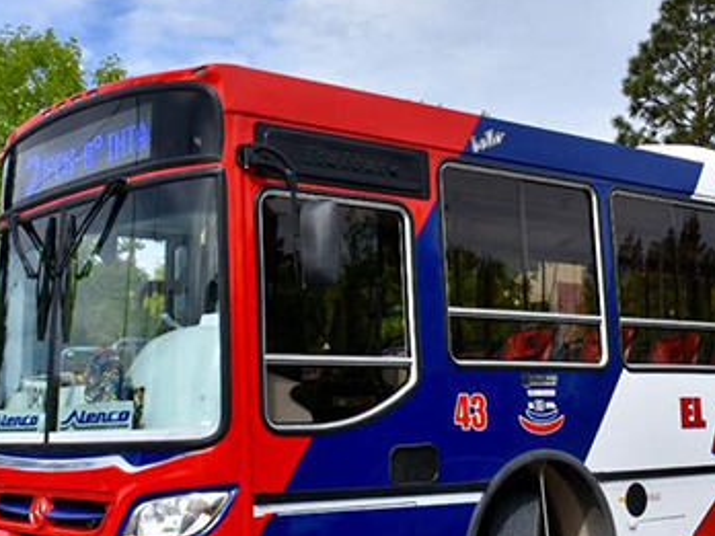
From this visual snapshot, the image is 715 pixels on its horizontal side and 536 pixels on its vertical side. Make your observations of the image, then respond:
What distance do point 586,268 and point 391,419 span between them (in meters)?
1.90

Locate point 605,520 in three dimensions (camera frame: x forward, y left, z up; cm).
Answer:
(698, -148, -151)

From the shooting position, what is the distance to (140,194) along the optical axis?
6206mm

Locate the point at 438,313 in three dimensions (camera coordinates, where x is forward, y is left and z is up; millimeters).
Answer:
(6438, -441, -245)

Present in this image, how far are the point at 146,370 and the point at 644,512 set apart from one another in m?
3.26

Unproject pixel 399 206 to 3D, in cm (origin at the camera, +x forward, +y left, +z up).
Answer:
(643, -23, 33)

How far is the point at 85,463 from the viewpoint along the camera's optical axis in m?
5.97

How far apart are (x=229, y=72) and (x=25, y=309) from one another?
1949 millimetres

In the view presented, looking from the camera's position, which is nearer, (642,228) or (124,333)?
(124,333)

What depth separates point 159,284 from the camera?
5.99 metres

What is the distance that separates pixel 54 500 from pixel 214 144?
6.62 feet

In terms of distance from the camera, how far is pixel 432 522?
6193 mm

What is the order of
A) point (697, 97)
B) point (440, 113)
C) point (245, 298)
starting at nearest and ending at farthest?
point (245, 298)
point (440, 113)
point (697, 97)

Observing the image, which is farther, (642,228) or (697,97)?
(697,97)

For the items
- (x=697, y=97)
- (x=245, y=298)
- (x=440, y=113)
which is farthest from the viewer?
(x=697, y=97)

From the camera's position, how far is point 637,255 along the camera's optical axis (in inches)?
302

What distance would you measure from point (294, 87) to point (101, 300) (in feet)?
4.88

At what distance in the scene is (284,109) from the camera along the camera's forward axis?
609 cm

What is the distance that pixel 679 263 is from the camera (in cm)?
790

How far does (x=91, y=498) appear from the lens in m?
5.93

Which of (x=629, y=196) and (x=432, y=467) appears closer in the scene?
(x=432, y=467)

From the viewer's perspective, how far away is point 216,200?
19.1 ft

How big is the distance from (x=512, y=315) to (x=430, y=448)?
3.36 feet
